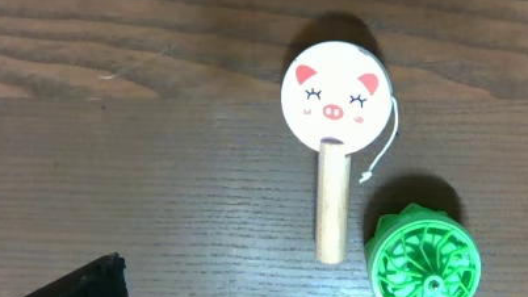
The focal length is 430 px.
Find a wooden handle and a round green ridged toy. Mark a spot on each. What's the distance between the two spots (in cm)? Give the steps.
Wooden handle: pixel (335, 160), depth: about 19.1 cm
Round green ridged toy: pixel (422, 254), depth: about 19.0 cm
Gap across the image: about 5.7 cm
Depth gap = 19.1 - 19.0 = 0.1 cm
Straight-line distance = sqrt(gap across the image^2 + depth gap^2) = sqrt(5.7^2 + 0.1^2) = 5.7 cm
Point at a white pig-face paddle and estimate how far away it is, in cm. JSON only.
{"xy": [338, 101], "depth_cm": 18.8}
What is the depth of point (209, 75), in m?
0.20
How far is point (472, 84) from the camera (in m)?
0.21
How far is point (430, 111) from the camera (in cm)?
20.8
